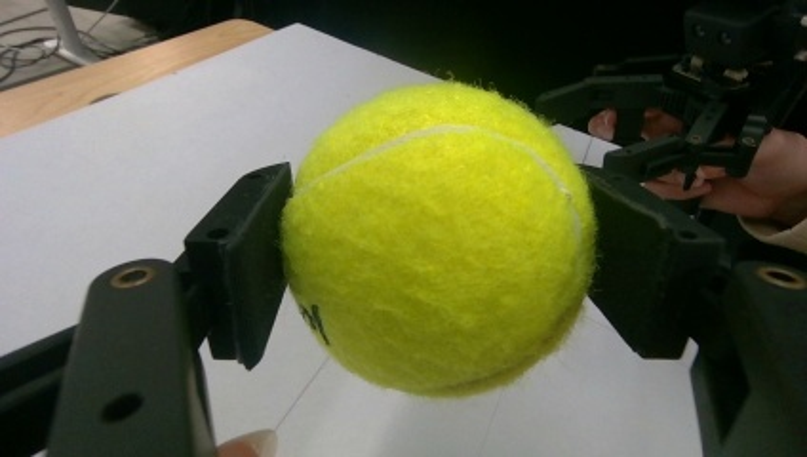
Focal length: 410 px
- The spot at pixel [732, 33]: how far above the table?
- 16.3 centimetres
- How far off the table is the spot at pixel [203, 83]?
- 0.0 centimetres
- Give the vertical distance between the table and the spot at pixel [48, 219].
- 0.0 centimetres
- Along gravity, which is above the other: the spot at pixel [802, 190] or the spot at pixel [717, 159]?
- The spot at pixel [717, 159]
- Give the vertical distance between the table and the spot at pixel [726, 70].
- 14.3 centimetres
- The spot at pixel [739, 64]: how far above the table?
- 15.0 centimetres
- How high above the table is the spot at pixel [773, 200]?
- 7.3 centimetres
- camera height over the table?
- 21.0 centimetres
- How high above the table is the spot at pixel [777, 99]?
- 14.0 centimetres
